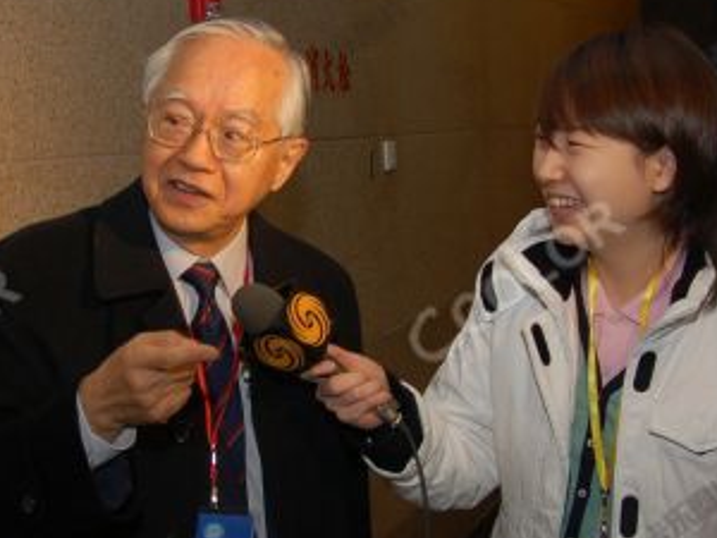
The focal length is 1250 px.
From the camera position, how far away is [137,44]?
258 centimetres

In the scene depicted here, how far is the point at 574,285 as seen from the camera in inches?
72.1

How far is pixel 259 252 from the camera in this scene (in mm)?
1728

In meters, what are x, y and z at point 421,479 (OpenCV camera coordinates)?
(0.09, 0.29, 1.71)

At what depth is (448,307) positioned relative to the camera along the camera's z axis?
4833mm

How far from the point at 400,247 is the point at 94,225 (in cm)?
263

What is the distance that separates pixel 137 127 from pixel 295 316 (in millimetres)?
1226

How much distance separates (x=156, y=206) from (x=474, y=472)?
620 millimetres

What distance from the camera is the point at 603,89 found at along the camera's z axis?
1.71m

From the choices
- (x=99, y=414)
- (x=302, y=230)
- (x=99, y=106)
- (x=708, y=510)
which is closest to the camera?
(x=99, y=414)

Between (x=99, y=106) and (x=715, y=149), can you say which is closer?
(x=715, y=149)

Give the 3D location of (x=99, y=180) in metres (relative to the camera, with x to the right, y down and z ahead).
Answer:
(-0.51, -0.18, 2.45)

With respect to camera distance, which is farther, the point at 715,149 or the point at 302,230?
the point at 302,230

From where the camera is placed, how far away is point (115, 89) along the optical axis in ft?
8.24

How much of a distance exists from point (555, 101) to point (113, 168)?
1.07m

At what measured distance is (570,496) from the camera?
171 cm

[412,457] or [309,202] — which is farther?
[309,202]

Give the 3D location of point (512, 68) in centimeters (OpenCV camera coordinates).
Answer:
(69, -90, 571)

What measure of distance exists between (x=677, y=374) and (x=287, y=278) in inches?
21.0

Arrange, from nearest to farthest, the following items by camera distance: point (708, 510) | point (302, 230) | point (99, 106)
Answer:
point (708, 510) < point (99, 106) < point (302, 230)

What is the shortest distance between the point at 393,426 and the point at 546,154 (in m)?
0.44

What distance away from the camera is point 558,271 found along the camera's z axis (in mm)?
1861

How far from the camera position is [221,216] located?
1608 mm
